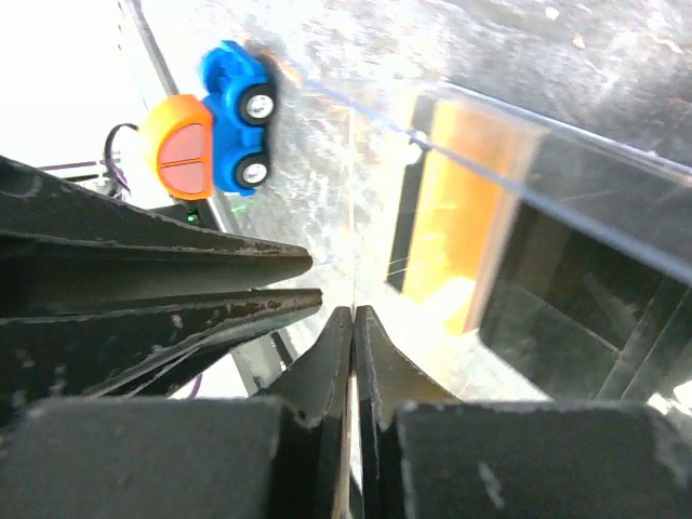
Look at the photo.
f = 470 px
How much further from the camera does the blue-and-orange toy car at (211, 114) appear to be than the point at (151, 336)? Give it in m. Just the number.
0.210
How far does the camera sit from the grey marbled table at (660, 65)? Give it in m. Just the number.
0.124
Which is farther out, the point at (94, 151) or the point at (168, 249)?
point at (94, 151)
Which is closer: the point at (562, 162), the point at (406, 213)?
point at (562, 162)
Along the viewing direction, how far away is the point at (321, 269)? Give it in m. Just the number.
0.308
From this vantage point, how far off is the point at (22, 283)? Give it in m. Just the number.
0.084
